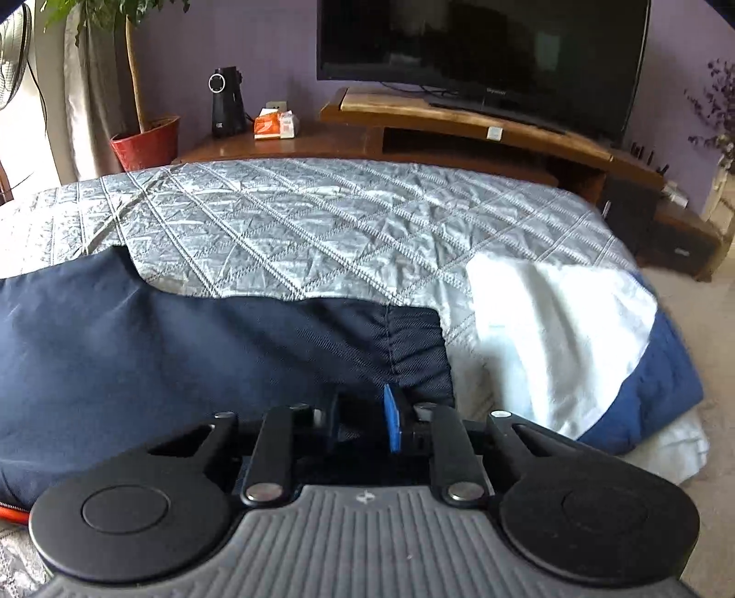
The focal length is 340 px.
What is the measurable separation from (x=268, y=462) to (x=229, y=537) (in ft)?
0.08

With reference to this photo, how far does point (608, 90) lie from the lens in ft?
2.48

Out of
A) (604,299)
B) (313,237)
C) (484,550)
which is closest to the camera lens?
(484,550)

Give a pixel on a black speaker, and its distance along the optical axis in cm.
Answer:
[225, 101], 88.3 cm

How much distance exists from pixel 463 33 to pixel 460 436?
1071 millimetres

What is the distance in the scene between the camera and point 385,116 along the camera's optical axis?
78.3cm

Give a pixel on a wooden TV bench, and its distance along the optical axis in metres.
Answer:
[460,124], 0.790 metres

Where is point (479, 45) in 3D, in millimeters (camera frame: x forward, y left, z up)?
(727, -333, 777)

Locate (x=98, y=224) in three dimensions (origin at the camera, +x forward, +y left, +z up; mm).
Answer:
(368, 383, 126)

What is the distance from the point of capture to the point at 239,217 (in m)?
0.37

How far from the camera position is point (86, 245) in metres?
0.33

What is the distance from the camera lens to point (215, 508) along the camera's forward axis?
0.159 ft

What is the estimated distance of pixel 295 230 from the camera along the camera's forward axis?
0.35m

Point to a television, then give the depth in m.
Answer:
(483, 51), 0.741 m

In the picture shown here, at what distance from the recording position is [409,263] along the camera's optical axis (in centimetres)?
32.2

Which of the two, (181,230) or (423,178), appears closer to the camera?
(181,230)

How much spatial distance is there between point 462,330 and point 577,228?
0.30 meters

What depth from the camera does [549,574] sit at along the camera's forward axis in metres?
0.03

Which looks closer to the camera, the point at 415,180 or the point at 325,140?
the point at 415,180

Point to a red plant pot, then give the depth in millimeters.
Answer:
(147, 143), 774 millimeters

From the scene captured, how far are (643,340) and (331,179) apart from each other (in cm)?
42.3

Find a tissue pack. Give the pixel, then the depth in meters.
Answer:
(276,124), 0.923 meters
